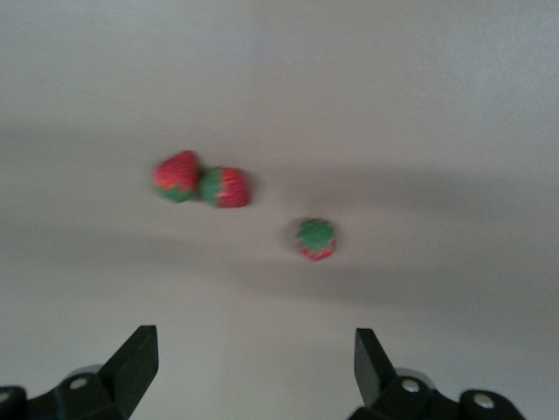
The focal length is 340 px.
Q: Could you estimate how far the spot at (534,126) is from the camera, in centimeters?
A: about 24.4 centimeters
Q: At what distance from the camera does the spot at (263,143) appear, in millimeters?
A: about 253 millimeters
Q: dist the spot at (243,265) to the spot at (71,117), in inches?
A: about 6.8 inches
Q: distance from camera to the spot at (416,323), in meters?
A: about 0.305 meters
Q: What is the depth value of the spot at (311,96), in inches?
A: about 9.5 inches
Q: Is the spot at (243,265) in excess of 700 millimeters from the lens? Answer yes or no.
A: no
